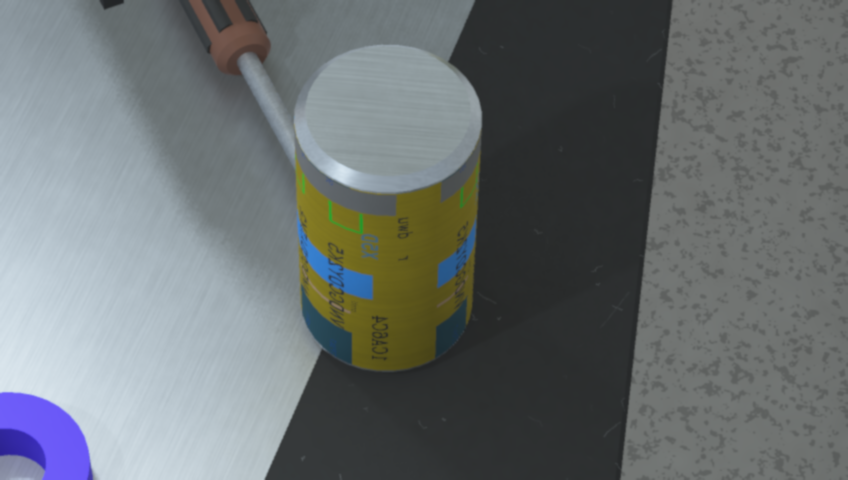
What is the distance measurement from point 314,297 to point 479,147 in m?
0.097

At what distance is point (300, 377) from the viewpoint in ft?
3.378

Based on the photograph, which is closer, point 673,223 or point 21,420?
point 21,420

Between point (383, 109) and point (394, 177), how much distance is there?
0.030 metres

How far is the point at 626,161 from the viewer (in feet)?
3.585

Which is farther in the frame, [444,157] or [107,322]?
[107,322]

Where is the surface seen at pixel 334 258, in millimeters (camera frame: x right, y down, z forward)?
(-32, 7, 976)

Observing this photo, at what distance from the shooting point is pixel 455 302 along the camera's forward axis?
3.316ft

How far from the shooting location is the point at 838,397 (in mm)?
2020

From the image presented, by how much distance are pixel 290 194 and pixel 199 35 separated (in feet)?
0.266

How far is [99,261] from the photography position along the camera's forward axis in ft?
3.476

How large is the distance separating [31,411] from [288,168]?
0.157 metres

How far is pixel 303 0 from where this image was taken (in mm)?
1139

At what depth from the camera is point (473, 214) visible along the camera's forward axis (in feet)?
3.224

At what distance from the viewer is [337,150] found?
0.939 m

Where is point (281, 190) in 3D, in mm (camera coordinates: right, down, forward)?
(-57, -20, 1081)
